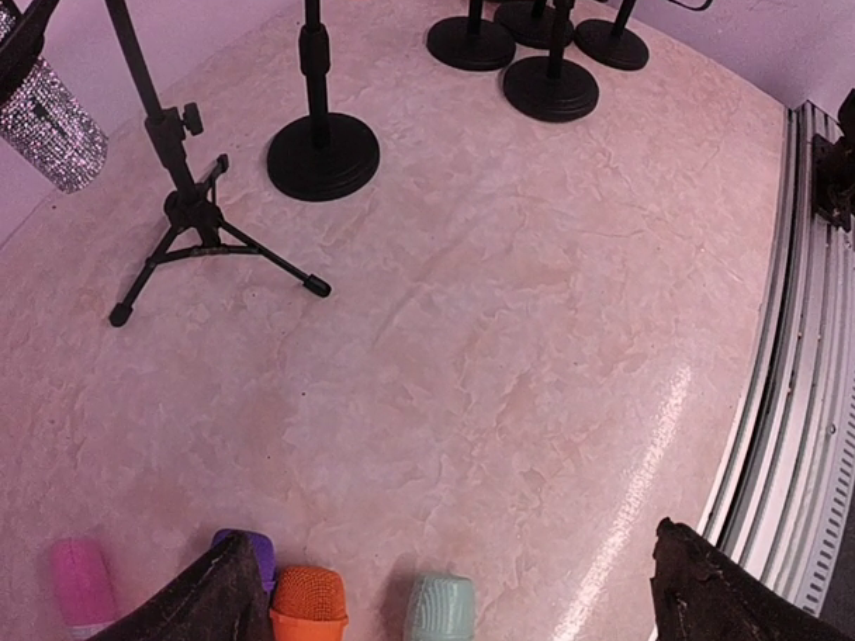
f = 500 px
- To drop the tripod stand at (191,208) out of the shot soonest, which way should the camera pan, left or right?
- Right
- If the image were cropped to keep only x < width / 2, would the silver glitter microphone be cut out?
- No
